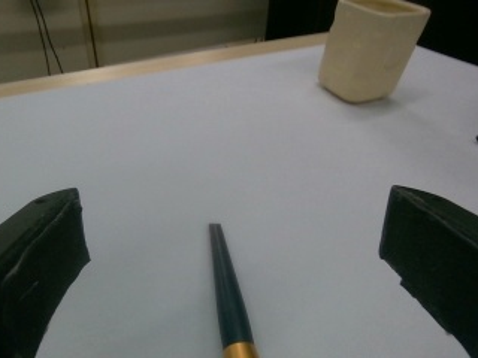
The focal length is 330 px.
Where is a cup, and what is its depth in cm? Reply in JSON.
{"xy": [377, 29], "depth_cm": 35.3}
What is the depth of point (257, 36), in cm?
179.1
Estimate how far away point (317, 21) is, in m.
1.22
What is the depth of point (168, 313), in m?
0.20
